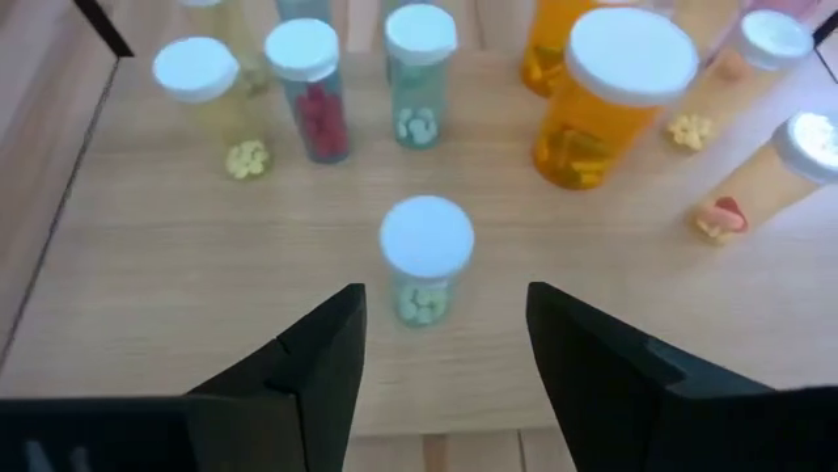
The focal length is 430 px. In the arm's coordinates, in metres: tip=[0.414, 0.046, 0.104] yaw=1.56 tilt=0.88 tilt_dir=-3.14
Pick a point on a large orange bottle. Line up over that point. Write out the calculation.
Large orange bottle: pixel (609, 92)
Going straight down, the gripper lands at: (445, 364)
Error right in the image ≈ 0.056 m
Error up in the image ≈ 0.076 m
Image right, in the arm's axes = (cos(yaw), sin(yaw)) = (cos(1.56), sin(1.56)) = (0.011, 1.000)
Image up, in the arm's axes = (-sin(yaw), cos(yaw)) = (-1.000, 0.011)
Move = error right * image right + error up * image up = 0.056 * (0.011, 1.000) + 0.076 * (-1.000, 0.011) = (-0.075, 0.057) m
Target = tip + move = (0.414, 0.046) + (-0.075, 0.057) = (0.339, 0.103) m
Distance to move = sqrt((-0.075)^2 + 0.057^2) = 0.094 m
Lined up before moving (within 0.02 m)? 0.094 >= 0.02, so no
